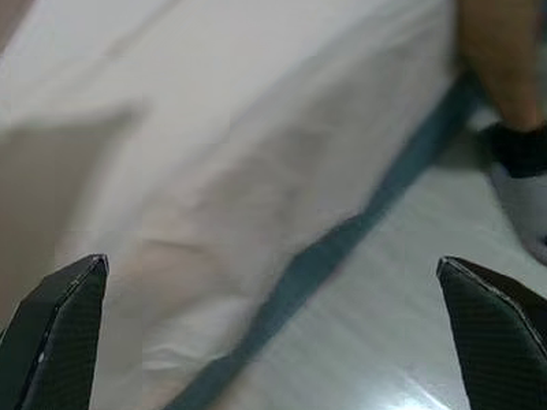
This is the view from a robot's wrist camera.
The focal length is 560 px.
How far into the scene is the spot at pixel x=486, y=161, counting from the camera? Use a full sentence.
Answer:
The distance between the lens and the spot at pixel x=486, y=161 is 88.2 cm.
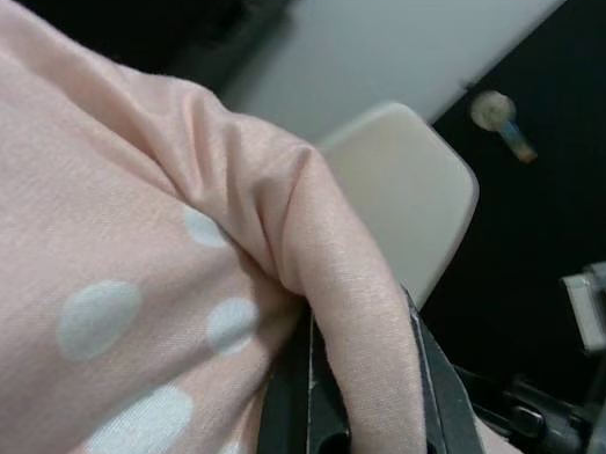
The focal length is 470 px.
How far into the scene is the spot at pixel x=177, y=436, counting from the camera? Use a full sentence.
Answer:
The distance between the lens and the spot at pixel x=177, y=436 is 7.3 cm.
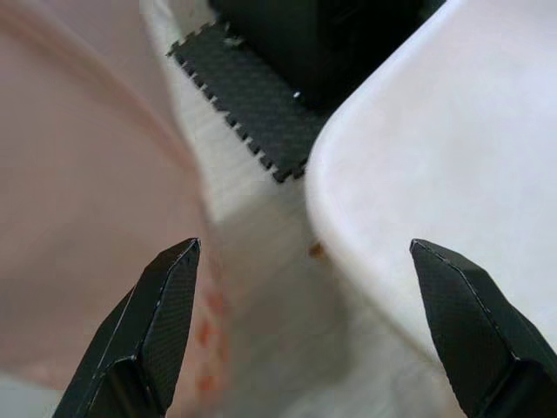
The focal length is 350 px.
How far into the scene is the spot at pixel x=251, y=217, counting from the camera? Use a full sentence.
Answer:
The distance between the lens and the spot at pixel x=251, y=217 is 82.6 cm.
